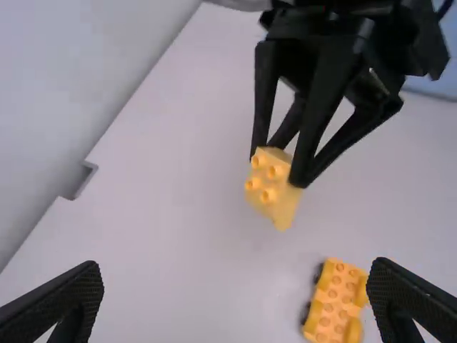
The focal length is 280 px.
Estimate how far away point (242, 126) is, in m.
0.459
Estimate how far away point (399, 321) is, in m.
0.081
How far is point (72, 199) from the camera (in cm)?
42.0
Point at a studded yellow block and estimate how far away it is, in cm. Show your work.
Location: (270, 193)
Edge pixels: (248, 179), (300, 196)
Size in pixels = sqrt((300 - 248)^2 + (196 - 179)^2) = 55 px
Physical size: about 3.5 cm
Depth = focal length * physical size / size in pixels = 280 * 3.5 / 55 = 17.8 cm
